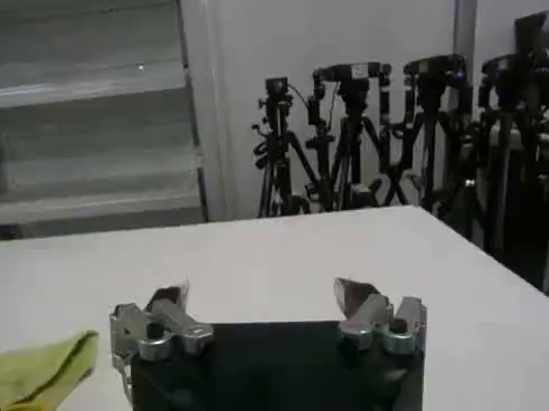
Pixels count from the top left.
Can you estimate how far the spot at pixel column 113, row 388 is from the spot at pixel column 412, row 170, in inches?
It's about 57.5 in.
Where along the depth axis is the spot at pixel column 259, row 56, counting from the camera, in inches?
62.6 in from the camera.
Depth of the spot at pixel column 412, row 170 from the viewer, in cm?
Depth: 155.2 cm.
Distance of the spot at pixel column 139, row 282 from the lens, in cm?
49.4 cm or so.
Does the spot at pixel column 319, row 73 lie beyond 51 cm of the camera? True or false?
true
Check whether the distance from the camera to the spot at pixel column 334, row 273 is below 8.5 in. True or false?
false
